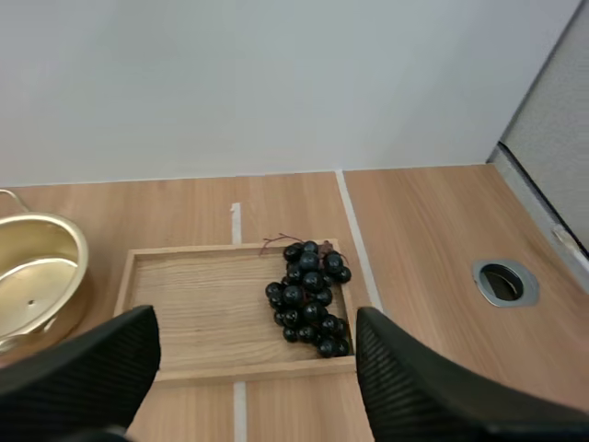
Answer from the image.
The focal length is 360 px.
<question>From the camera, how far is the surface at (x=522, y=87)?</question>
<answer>50.1 cm</answer>
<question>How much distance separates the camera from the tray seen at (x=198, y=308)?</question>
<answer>41.0 cm</answer>
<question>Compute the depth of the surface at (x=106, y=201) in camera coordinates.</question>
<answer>51.9 cm</answer>
